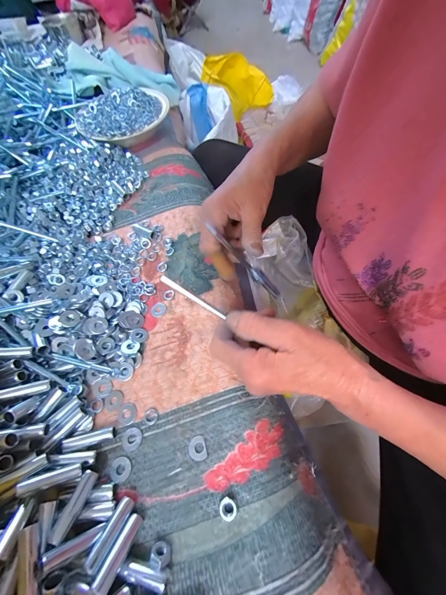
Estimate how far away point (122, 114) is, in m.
0.445
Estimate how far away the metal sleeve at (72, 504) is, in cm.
18.7
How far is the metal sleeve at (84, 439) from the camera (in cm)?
22.2
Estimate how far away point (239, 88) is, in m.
0.902
